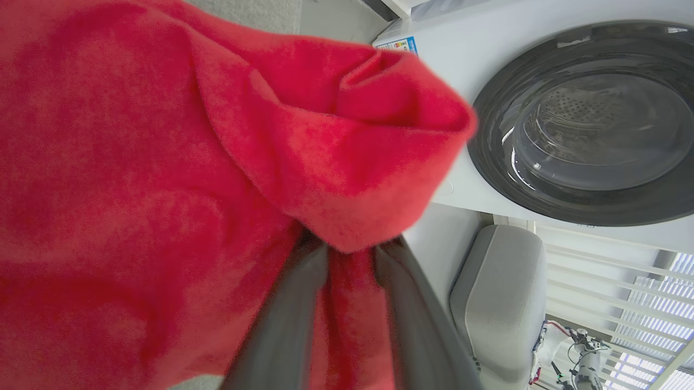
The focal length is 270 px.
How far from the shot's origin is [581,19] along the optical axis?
0.38 meters

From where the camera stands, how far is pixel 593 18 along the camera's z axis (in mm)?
381

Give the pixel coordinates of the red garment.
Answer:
[162,190]
